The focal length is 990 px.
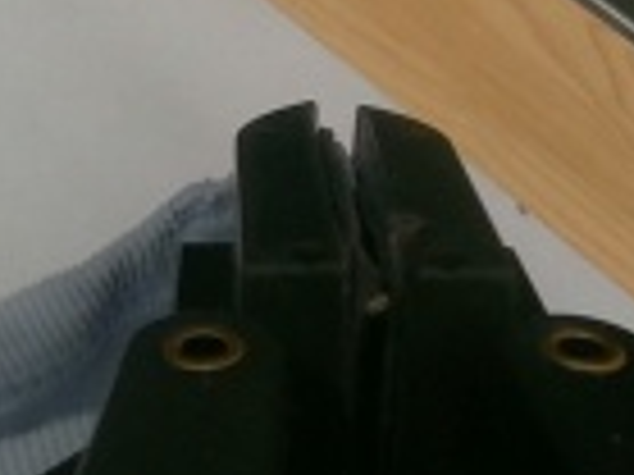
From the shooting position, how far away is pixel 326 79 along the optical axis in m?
0.281

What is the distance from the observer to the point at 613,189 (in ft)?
1.006

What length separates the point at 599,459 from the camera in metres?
0.065

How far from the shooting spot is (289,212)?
9.1 cm

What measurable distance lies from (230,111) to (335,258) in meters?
0.190

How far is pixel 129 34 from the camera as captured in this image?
274 millimetres

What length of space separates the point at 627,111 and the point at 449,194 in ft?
0.812

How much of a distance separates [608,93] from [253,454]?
28.6 cm

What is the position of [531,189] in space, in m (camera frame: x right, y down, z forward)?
(0.063, -0.015, 0.301)

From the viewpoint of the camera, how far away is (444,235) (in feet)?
0.285

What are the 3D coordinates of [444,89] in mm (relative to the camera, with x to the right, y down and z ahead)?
(39, -47, 312)

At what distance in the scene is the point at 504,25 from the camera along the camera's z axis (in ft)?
1.088

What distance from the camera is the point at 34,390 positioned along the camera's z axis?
21.8cm

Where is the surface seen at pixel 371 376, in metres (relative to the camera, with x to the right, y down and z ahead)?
(0.004, 0.012, 0.087)

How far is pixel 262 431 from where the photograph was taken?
6.7 cm
